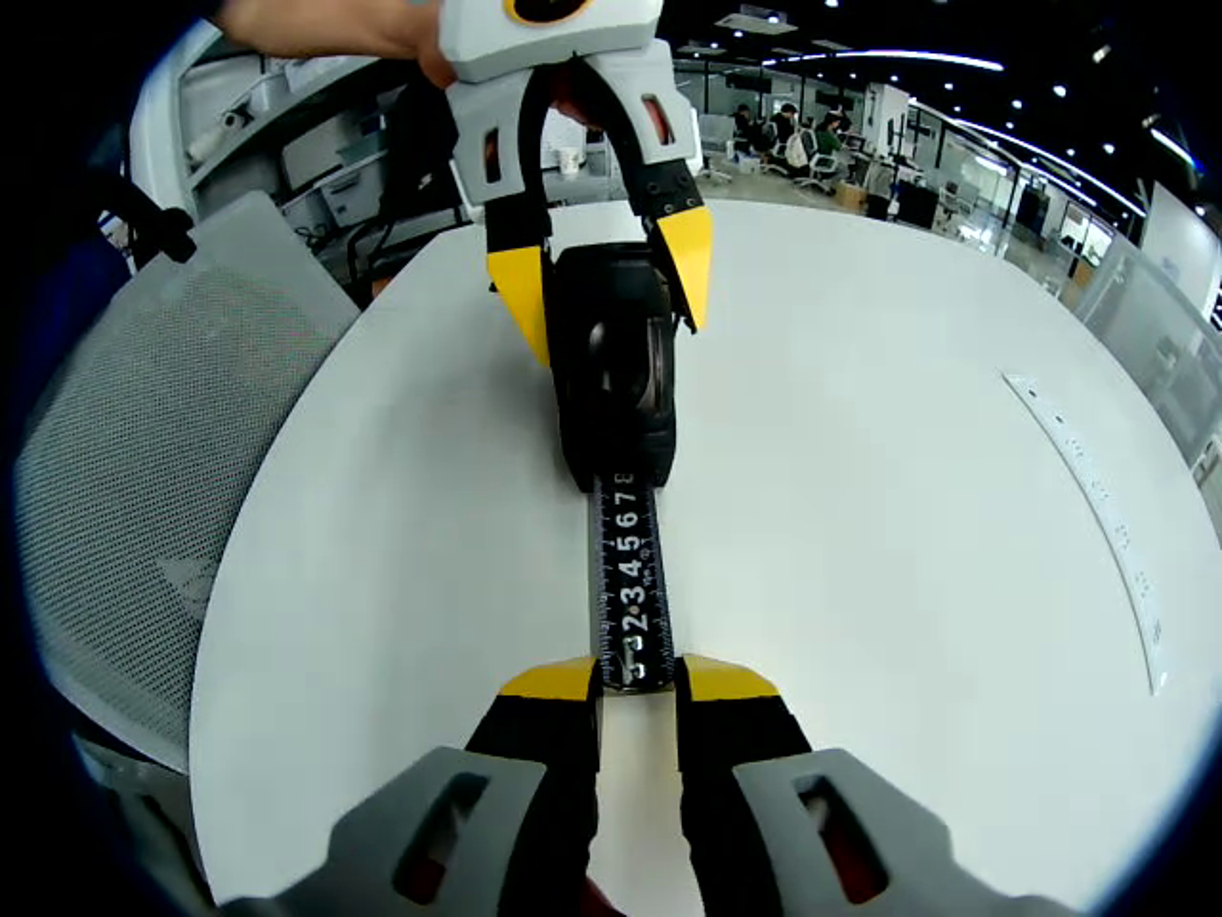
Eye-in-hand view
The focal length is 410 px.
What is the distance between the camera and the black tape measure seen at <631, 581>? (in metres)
0.131m

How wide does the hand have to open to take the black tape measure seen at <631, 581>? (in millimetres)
23mm

